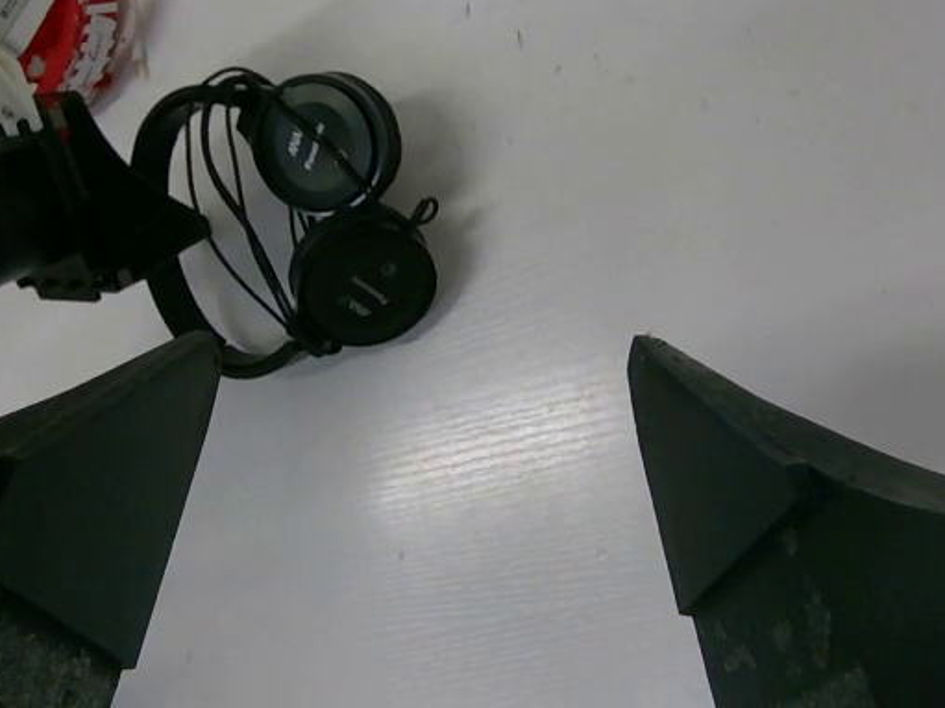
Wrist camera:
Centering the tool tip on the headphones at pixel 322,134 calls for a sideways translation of five centimetres to the left.
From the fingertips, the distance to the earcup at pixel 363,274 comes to twenty centimetres.
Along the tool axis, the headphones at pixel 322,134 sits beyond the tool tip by eighteen centimetres.
